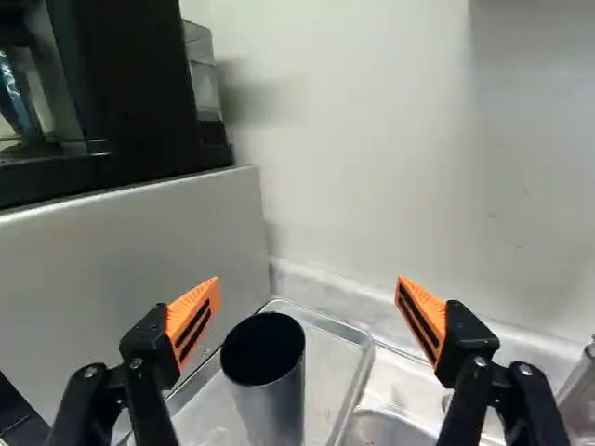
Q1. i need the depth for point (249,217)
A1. roughly 39.0cm

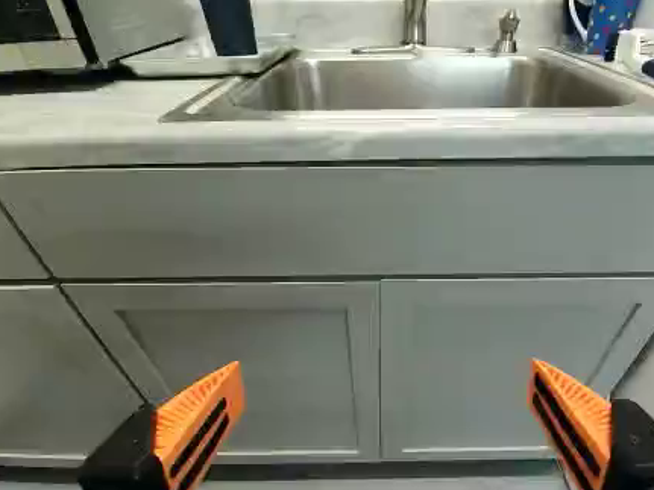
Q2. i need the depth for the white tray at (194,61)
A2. roughly 63.5cm

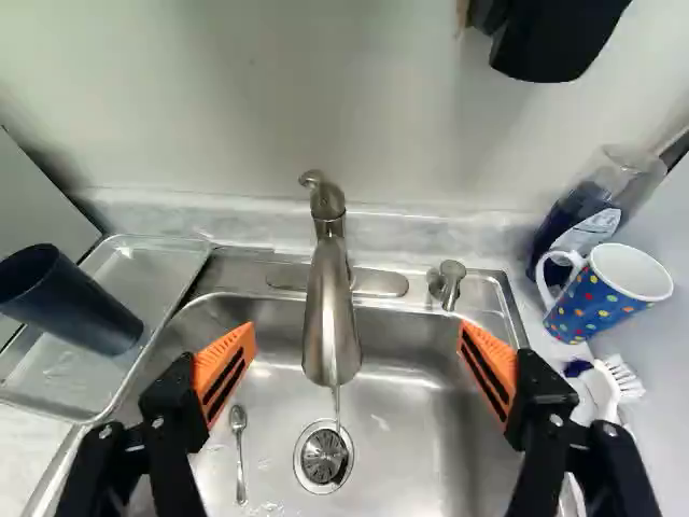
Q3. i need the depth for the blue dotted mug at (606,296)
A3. roughly 29.9cm

